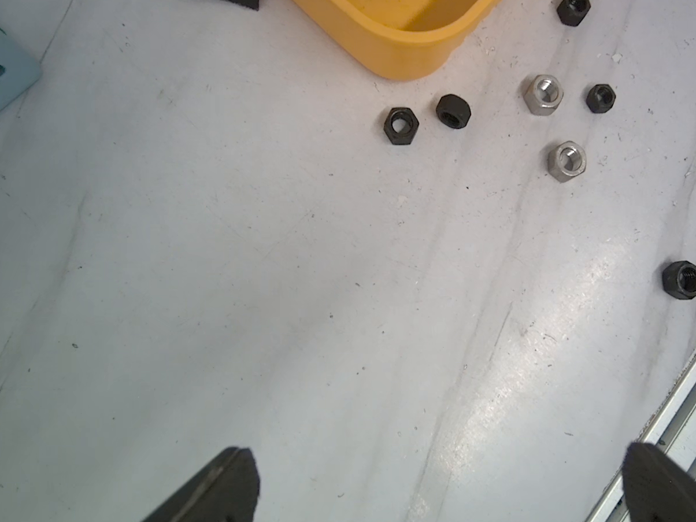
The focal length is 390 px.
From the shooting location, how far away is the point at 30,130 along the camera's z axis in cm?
26.2

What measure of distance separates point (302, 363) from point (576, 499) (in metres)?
0.201

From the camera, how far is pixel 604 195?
0.255m

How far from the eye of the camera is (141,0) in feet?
0.871

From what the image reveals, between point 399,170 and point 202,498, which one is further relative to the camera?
point 399,170

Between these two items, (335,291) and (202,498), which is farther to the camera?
(335,291)

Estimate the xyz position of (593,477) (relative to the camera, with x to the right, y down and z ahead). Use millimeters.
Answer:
(167, 138, 244)

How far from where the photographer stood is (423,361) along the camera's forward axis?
9.85 inches

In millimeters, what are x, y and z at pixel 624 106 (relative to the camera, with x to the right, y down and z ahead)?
(212, -111, 259)

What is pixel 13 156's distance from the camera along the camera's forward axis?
261 mm

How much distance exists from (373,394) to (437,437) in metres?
0.049

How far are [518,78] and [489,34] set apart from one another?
0.037m

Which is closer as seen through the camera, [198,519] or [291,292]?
[198,519]

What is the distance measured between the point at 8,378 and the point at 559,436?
325 mm

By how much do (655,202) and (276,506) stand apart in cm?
32.2

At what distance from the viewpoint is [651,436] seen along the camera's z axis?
0.805 feet

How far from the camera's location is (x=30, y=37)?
26.5 centimetres

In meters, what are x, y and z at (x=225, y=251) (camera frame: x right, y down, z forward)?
(-0.071, -0.006, 0.256)

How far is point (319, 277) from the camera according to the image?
254 millimetres

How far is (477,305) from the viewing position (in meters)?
0.252

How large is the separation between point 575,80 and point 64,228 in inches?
13.62
